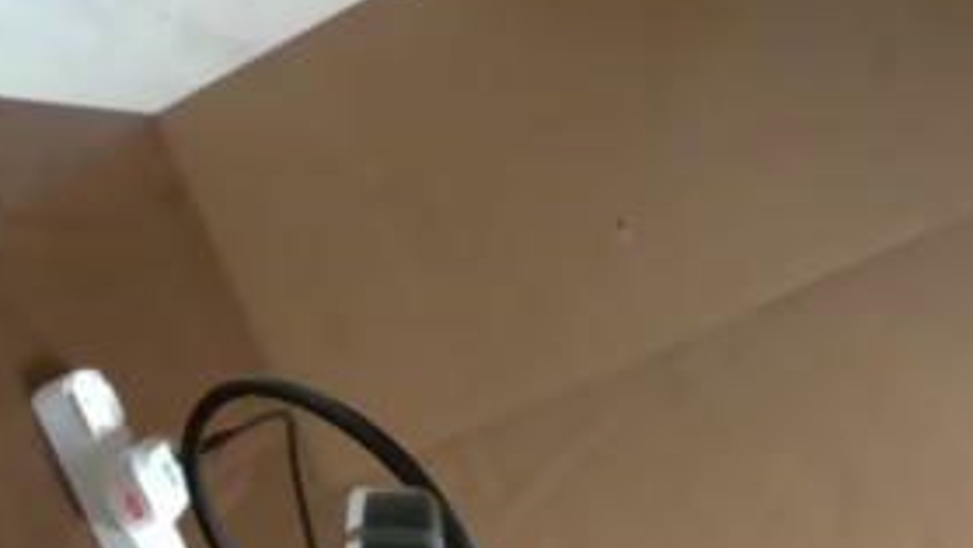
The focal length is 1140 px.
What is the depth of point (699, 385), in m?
1.02
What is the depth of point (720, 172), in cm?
99.8
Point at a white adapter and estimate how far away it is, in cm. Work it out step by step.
Pixel: (123, 469)
Edge pixels: (101, 547), (186, 505)
Apparent size = sqrt((186 - 101)^2 + (547 - 505)^2) = 95 px
True size ≈ 6.0 cm
Distance from the camera = focal length * true size / apparent size = 1140 * 6.0 / 95 = 72.0 cm
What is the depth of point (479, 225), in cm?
105.5
